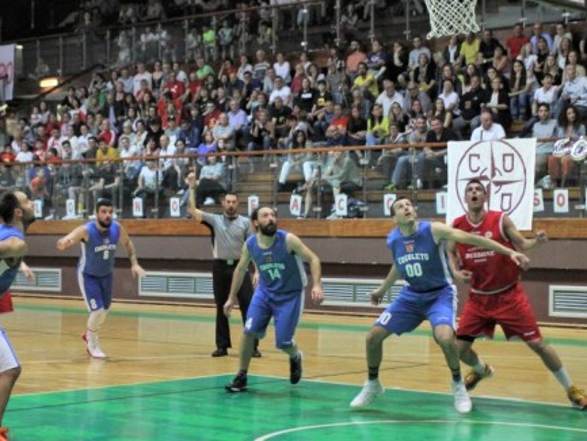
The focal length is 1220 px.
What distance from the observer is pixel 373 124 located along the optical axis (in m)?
24.3

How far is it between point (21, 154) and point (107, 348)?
13936 mm

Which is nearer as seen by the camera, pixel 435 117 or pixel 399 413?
pixel 399 413

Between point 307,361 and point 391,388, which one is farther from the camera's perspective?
point 307,361

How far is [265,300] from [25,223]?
4255 millimetres

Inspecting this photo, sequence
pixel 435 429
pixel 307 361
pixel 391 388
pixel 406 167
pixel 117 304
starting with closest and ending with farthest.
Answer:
1. pixel 435 429
2. pixel 391 388
3. pixel 307 361
4. pixel 406 167
5. pixel 117 304

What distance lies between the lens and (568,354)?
16.5 meters

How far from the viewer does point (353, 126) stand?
24486 mm

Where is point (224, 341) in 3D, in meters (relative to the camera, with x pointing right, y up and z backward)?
(-0.92, -1.61, -16.29)

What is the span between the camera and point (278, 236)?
42.7 ft

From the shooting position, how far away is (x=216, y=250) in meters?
16.9

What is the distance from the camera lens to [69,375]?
46.2 ft

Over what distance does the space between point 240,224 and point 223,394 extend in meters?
4.63

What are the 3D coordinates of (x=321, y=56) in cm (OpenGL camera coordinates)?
(69, 398, -2970)

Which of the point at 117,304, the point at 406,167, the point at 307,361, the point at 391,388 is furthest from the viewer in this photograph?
the point at 117,304

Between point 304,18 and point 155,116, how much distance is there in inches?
195

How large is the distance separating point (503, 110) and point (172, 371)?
10.2 meters

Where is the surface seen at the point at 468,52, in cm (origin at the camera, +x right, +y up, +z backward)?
(359, 346, -2536)

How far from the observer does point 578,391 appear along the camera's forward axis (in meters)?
11.6

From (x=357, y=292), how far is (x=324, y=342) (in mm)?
4547

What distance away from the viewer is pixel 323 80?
2630 cm

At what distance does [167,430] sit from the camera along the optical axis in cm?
1027

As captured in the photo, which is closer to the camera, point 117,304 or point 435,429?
point 435,429
